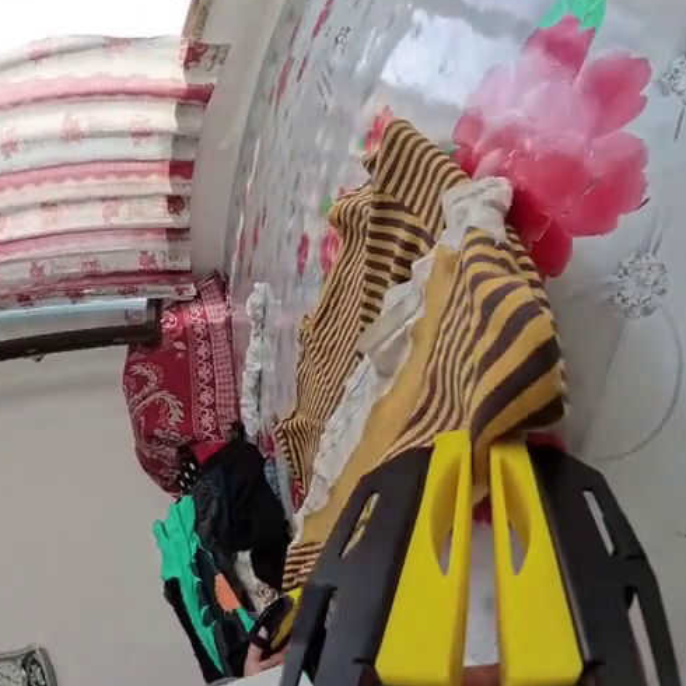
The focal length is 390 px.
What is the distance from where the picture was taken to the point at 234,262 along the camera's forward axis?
6.389 ft

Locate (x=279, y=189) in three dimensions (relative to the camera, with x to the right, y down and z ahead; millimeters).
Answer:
(-176, -392, 1016)

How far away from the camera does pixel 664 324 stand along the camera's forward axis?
135 mm

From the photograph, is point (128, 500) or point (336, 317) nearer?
point (336, 317)

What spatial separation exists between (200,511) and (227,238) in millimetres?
1472

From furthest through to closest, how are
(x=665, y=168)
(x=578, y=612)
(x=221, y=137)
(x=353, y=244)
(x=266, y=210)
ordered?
(x=221, y=137) > (x=266, y=210) > (x=353, y=244) > (x=665, y=168) > (x=578, y=612)

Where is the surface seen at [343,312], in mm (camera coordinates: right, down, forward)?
(0, -38, 514)

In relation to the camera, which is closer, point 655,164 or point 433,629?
point 433,629

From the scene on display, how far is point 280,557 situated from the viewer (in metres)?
0.85

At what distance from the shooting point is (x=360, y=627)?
5.9 centimetres

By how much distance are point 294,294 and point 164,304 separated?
65.36 inches

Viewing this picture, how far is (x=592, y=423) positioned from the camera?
16.7cm

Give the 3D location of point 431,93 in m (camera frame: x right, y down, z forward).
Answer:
(0.067, -0.247, 0.349)

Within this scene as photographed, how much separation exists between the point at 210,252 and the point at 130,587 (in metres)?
1.79

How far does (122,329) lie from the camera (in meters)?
1.99

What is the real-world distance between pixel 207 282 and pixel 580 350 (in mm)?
2277

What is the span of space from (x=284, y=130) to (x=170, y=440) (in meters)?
1.44

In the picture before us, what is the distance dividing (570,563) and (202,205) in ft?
6.98

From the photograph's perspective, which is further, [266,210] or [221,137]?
[221,137]

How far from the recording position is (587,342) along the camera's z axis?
6.93 inches

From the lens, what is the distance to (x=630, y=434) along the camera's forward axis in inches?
5.69

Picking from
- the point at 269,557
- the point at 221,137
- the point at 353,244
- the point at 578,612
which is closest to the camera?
the point at 578,612

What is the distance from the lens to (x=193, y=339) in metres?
2.10
